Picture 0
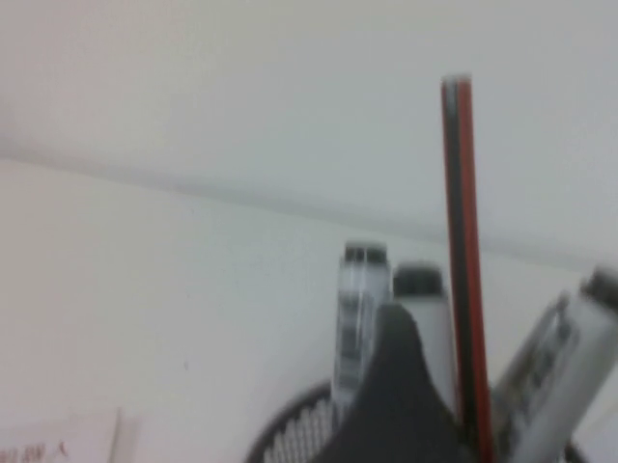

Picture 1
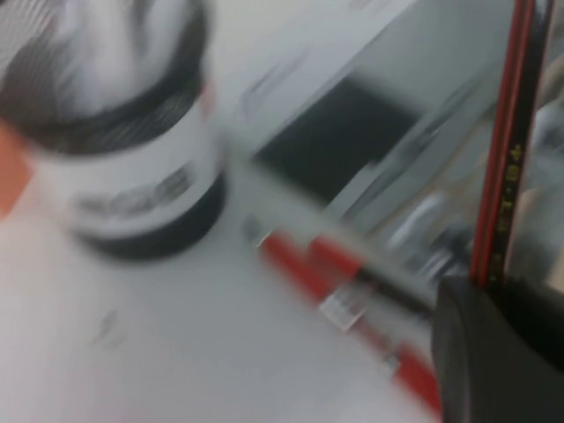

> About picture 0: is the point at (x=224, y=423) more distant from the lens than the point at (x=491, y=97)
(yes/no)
No.
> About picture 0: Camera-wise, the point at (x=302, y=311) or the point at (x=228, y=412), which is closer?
The point at (x=228, y=412).
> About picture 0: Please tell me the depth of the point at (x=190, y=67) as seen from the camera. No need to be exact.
Approx. 0.55 metres.
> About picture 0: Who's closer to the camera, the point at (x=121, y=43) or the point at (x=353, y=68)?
The point at (x=353, y=68).
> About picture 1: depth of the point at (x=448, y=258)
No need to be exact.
Approx. 0.27 metres.
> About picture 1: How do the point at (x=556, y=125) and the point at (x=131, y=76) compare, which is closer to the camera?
The point at (x=131, y=76).
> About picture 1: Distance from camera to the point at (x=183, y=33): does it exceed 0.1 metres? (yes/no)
Yes.
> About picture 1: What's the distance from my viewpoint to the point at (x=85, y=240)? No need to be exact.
Approx. 0.27 metres.
